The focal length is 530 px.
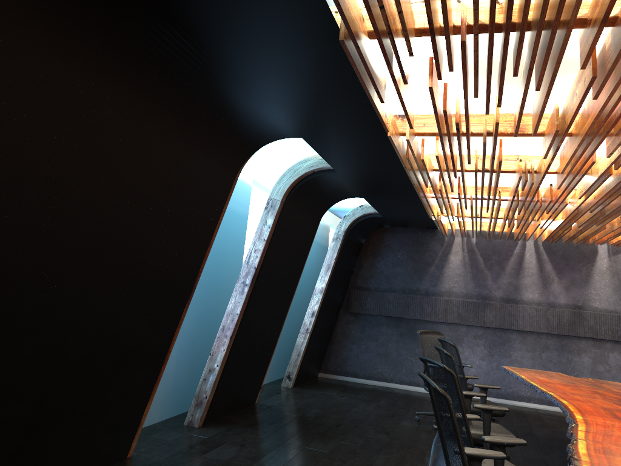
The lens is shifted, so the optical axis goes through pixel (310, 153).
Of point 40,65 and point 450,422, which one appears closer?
point 450,422

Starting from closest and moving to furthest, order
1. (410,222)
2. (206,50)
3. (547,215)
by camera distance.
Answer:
(206,50), (547,215), (410,222)

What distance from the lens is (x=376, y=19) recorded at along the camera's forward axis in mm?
2635

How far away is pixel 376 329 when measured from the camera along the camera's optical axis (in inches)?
414

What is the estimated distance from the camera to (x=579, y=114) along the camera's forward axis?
14.6 feet

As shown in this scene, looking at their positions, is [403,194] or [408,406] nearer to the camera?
[403,194]

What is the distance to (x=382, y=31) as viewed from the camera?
278 centimetres

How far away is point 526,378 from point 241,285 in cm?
377

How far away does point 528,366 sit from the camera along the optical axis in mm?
9598

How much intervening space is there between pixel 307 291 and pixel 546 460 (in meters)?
6.03

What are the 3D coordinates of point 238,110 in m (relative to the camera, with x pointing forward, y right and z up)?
(4.41, -0.60, 0.35)

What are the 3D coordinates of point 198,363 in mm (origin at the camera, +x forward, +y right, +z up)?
(6984, -1477, -2756)

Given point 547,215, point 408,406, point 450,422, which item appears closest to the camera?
point 450,422

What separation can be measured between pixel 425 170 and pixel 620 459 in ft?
9.43

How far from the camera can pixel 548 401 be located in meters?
9.36

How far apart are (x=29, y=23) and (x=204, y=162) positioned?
2.11 meters

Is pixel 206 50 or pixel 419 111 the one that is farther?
pixel 419 111

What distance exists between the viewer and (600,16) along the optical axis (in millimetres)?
2450

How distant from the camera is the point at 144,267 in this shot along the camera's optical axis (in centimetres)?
424

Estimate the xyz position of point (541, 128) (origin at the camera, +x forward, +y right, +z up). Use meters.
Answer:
(4.52, 1.96, 0.21)

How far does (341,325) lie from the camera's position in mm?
10739

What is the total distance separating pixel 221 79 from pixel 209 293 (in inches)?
167

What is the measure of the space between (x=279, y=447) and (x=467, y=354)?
5457 millimetres
